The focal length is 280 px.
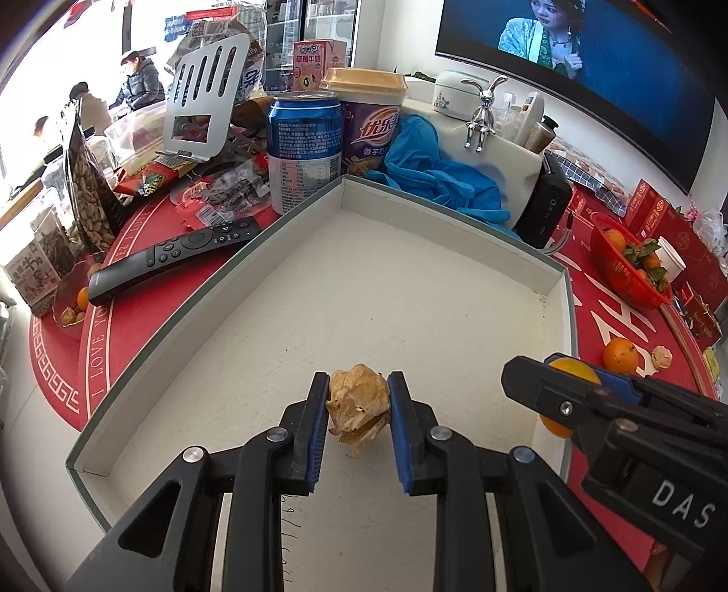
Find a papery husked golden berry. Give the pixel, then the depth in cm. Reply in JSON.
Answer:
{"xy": [359, 402], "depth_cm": 9.8}

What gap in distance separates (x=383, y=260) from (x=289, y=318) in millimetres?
85

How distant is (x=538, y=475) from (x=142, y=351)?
163mm

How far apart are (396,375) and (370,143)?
8.23 inches

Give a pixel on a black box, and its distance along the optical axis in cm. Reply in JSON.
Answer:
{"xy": [548, 205], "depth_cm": 21.2}

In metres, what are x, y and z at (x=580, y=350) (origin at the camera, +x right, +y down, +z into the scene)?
(0.187, 0.033, 0.177)

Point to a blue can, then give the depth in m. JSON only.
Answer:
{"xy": [303, 150], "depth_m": 0.185}

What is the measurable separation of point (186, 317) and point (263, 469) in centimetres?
9.6

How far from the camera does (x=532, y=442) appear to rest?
12.8 cm

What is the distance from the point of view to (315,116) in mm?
167

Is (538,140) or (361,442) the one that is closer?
(361,442)

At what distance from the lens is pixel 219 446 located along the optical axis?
114 millimetres

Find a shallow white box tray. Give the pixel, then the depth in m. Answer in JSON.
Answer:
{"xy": [291, 218], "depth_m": 0.179}

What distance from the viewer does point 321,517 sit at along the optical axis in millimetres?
100

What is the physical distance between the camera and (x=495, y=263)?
0.210 meters

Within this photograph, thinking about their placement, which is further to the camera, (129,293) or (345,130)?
(345,130)

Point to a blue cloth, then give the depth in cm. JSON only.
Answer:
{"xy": [436, 173], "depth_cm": 22.1}

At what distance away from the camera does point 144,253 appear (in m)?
0.171

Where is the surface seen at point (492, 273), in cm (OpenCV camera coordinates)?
(11.3, -3.2, 21.4)

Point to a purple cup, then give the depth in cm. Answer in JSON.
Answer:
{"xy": [371, 122], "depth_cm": 20.3}

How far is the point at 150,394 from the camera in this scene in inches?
4.47

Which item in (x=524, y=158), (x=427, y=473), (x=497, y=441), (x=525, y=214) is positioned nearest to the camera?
(x=427, y=473)

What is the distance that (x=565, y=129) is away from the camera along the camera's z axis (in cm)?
105.5
